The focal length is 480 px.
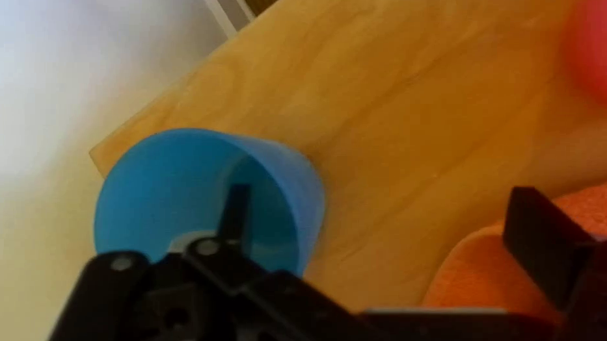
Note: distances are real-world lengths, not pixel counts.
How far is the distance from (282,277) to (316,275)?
0.466 ft

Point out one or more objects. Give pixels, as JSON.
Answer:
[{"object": "blue cup", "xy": [167, 189]}]

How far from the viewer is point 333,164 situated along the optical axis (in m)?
0.23

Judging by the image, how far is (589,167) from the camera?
20.1 centimetres

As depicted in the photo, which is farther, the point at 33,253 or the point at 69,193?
the point at 69,193

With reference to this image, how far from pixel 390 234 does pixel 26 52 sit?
0.31 metres

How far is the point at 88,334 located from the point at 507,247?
13.1 centimetres

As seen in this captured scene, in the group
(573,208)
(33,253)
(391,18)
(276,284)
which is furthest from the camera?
(33,253)

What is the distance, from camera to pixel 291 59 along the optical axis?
0.23 metres

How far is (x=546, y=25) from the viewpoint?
198 millimetres

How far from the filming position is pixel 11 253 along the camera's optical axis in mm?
269

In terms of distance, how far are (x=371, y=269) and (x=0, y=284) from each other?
0.652ft

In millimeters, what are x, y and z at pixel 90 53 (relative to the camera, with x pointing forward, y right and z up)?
(430, -197, 108)

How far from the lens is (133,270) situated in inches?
4.09

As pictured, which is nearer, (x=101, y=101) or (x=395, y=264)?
(x=395, y=264)

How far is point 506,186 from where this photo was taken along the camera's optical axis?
210 millimetres

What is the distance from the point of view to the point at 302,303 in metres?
0.09

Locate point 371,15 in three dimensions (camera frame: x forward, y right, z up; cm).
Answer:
(21.5, 3.1, 7.1)
